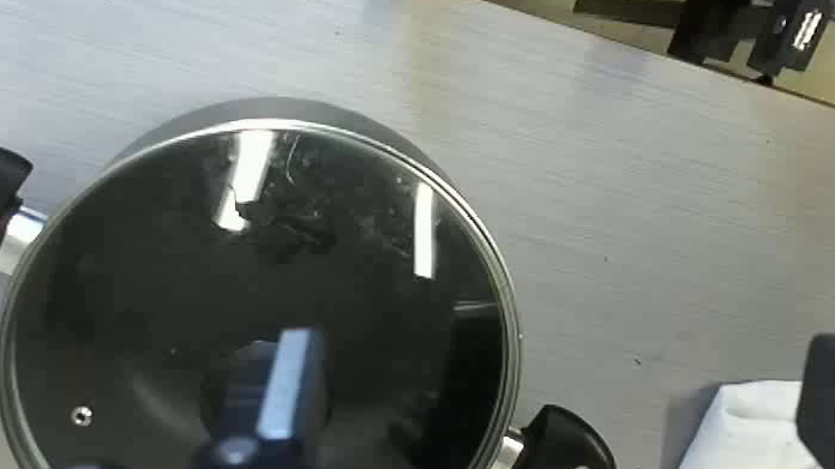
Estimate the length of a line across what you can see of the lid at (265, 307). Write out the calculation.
True span: about 23.5 cm
Edge pixels: (15, 283), (517, 332)
Span in the image = sqrt((517 - 15)^2 + (332 - 283)^2) = 504 px
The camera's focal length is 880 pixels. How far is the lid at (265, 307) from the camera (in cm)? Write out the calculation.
Depth = focal length * true span / span in the image = 880 * 23.5 / 504 = 41.0 cm
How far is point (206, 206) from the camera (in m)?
0.40
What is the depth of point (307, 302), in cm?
41.1
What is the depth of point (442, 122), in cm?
50.1
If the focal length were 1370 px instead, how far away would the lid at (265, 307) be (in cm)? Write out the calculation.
Depth = focal length * true span / span in the image = 1370 * 23.5 / 504 = 63.9 cm
